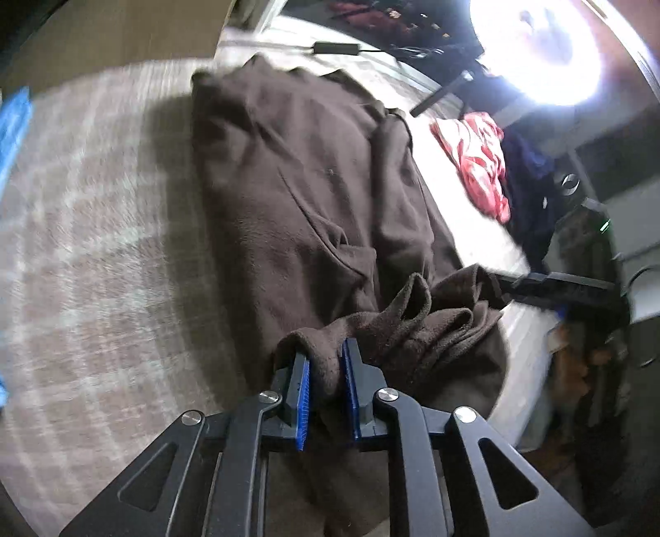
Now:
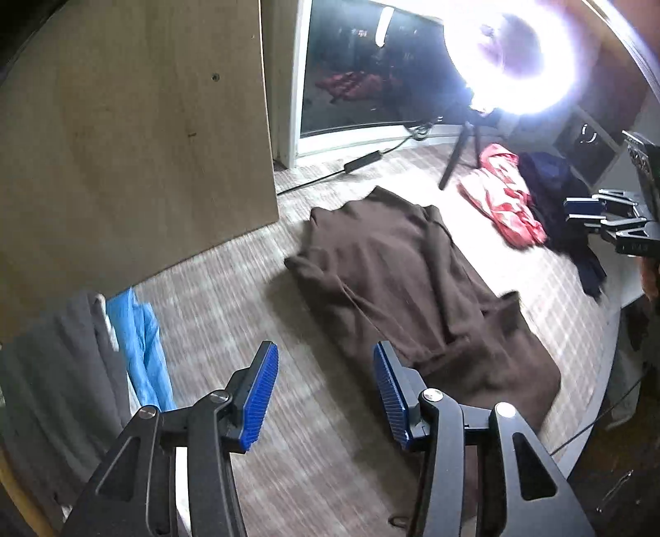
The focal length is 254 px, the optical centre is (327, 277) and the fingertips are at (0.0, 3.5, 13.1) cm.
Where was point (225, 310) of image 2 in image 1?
[97, 120]
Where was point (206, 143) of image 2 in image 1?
out of view
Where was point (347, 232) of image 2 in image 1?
[285, 83]
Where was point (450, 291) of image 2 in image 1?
[394, 187]
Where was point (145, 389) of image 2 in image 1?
out of view
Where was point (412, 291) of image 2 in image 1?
[343, 164]
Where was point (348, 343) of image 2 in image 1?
[225, 173]
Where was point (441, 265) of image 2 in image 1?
[390, 156]
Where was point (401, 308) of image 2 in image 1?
[321, 174]
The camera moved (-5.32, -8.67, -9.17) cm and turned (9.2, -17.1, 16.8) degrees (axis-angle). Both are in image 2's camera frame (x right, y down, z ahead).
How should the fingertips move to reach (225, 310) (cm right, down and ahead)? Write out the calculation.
Match in image 1: (97, 120)
Lens distortion: too large to triangulate
Estimated depth ~ 26.5 cm
Right of the camera ~ -11.3 cm
Down from the camera ~ 3.6 cm
Offset = (right, down, depth) - fingertips = (-11.3, 3.6, 26.5) - (0.0, 3.5, 13.1) = (-11.3, 0.1, 13.4) cm
Between the fingers? no
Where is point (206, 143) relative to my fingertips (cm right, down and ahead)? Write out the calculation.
Match in image 1: out of view, so can't triangulate
Estimated depth ~ 19.3 cm
Right of the camera ~ -11.3 cm
Down from the camera ~ -12.5 cm
Offset = (right, down, depth) - fingertips = (-11.3, -12.5, 19.3) - (0.0, 3.5, 13.1) = (-11.3, -16.0, 6.2) cm
Between the fingers? no
